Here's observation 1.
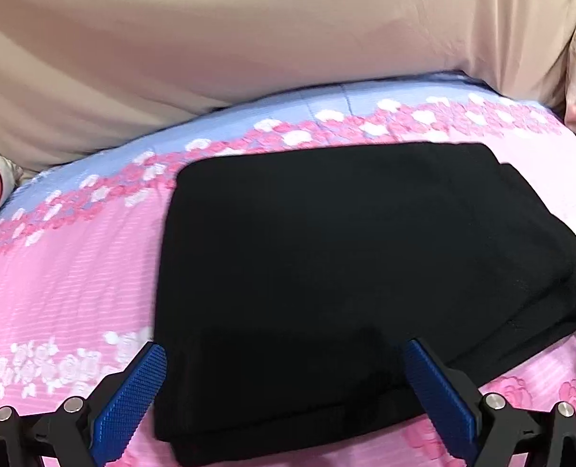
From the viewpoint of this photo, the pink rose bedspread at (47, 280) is 23.4 cm away.
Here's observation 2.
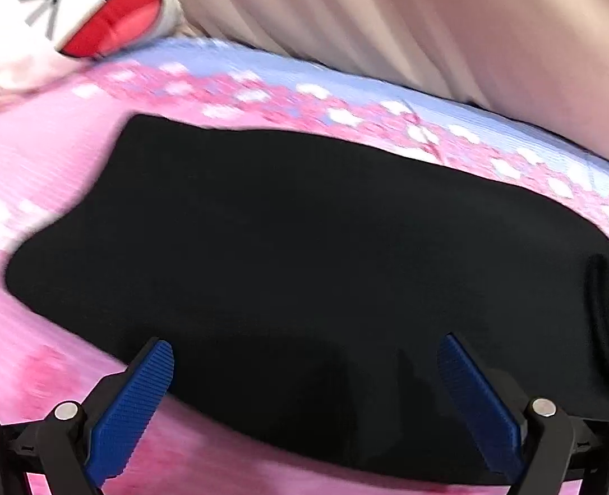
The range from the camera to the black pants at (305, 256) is 17.9 cm.
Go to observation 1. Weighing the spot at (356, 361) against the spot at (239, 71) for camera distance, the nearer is the spot at (356, 361).
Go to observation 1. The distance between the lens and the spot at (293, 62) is 36.6 cm.
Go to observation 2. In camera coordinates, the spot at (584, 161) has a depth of 38.4 cm.
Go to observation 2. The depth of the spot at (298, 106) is 34.3 cm.
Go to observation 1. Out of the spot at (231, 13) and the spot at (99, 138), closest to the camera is the spot at (231, 13).
